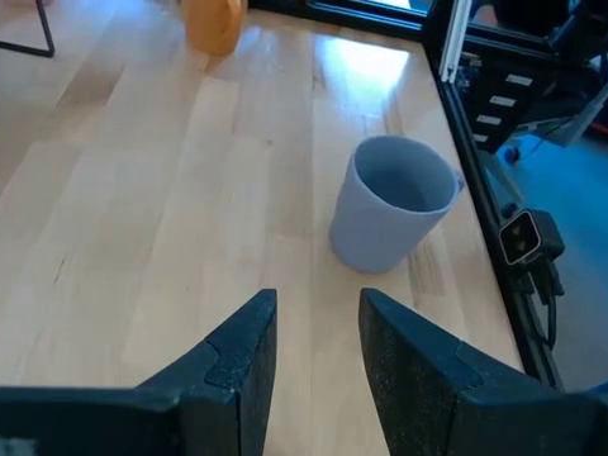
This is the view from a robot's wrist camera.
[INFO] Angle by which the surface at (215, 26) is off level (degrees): 84
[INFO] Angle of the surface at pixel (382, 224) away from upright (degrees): 6
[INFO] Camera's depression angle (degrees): 50
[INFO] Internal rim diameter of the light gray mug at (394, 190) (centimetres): 8
